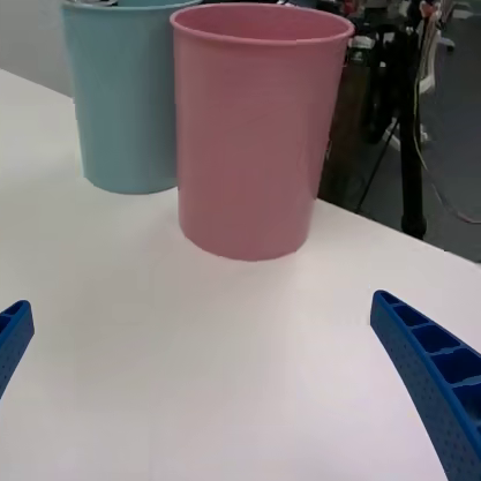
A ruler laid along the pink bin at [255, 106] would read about 10.3 inches.
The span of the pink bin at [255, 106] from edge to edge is 5.5 inches.
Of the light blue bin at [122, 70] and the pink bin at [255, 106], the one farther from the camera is the light blue bin.
